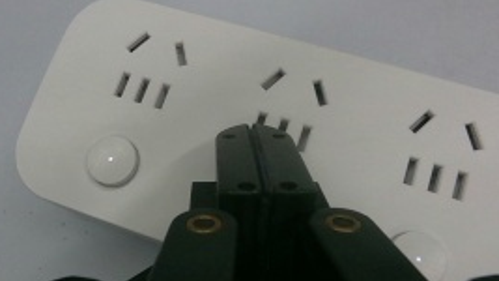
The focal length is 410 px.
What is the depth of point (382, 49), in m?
0.150
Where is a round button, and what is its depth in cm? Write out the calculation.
Pixel: (113, 158)
Edge pixels: (86, 161), (137, 161)
Span in the image = 137 − 86 = 51 px
Real span ≈ 1.4 cm
Depth = focal length × real span / span in the image = 410 × 1.4 / 51 = 11.3 cm
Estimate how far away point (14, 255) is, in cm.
14.3
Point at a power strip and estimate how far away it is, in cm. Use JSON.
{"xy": [479, 171], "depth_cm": 10.8}
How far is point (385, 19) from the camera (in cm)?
15.3
